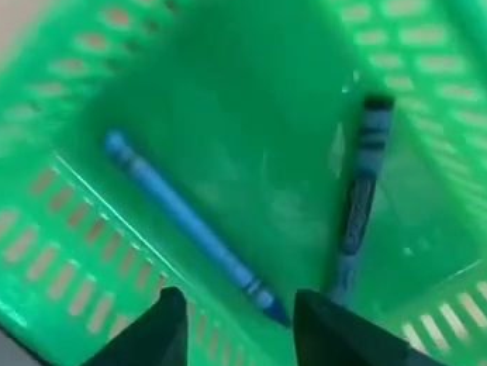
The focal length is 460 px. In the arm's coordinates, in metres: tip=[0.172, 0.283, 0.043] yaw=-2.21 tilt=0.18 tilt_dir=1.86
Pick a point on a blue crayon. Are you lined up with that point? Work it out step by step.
Blue crayon: at (196, 238)
Spot straight below the gripper: (252, 213)
Offset right in the image ≈ -0.019 m
Offset up in the image ≈ -0.008 m
Image right, in the arm's axes = (cos(yaw), sin(yaw)) = (cos(-2.21), sin(-2.21)) = (-0.597, -0.803)
Image up, in the arm's axes = (-sin(yaw), cos(yaw)) = (0.803, -0.597)
Move = offset right · image right + offset up · image up = -0.019 · (-0.597, -0.803) + (-0.008) · (0.803, -0.597) = (0.005, 0.020) m
Target = tip + move = (0.172, 0.283) + (0.005, 0.020) = (0.177, 0.303) m
Length of the move = √(0.005² + 0.020²) = 0.021 m
Lined up (within 0.02 m)? 0.021 ≥ 0.02, so no
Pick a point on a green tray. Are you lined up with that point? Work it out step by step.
Green tray: at (168, 147)
Spot straight below the gripper: (252, 213)
Offset right in the image ≈ -0.027 m
Offset up in the image ≈ 0.023 m
Image right, in the arm's axes = (cos(yaw), sin(yaw)) = (cos(-2.21), sin(-2.21)) = (-0.597, -0.803)
Image up, in the arm's axes = (-sin(yaw), cos(yaw)) = (0.803, -0.597)
Move = offset right · image right + offset up · image up = -0.027 · (-0.597, -0.803) + 0.023 · (0.803, -0.597) = (0.035, 0.008) m
Target = tip + move = (0.172, 0.283) + (0.035, 0.008) = (0.207, 0.291) m
Length of the move = √(0.035² + 0.008²) = 0.036 m
Lined up (within 0.02 m)? 0.036 ≥ 0.02, so no
